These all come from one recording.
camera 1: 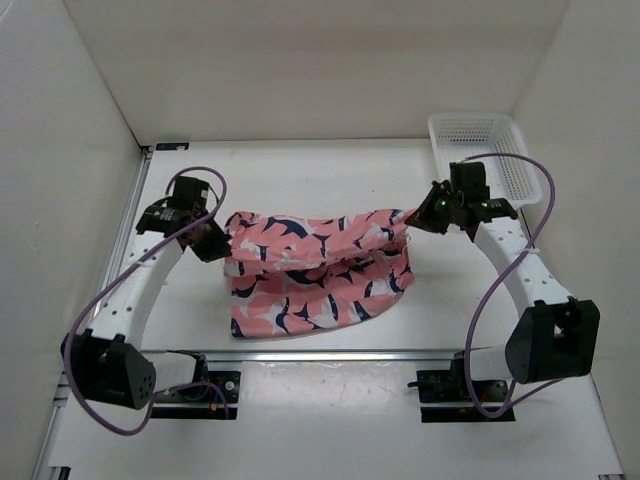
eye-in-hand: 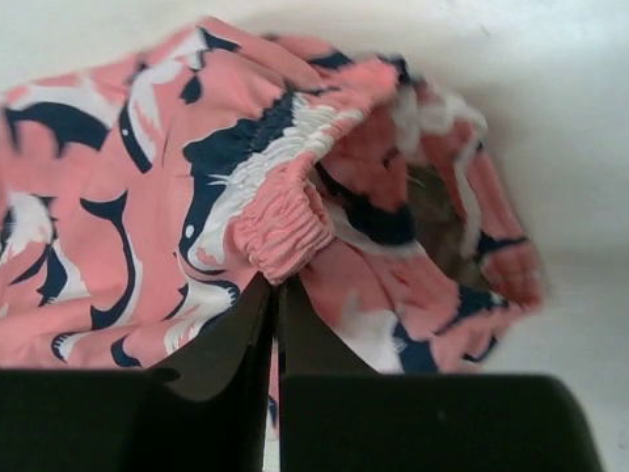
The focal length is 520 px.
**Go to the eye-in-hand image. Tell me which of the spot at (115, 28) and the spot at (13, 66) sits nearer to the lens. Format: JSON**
{"answer": "spot at (115, 28)"}

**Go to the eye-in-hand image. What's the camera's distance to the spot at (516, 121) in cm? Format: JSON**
{"answer_cm": 25.4}

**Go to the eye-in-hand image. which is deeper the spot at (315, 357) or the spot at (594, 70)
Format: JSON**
{"answer": "spot at (594, 70)"}

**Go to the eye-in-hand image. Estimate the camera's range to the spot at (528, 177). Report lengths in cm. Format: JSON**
{"answer_cm": 26.0}

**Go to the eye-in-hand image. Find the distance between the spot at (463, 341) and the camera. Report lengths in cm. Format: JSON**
{"answer_cm": 21.9}

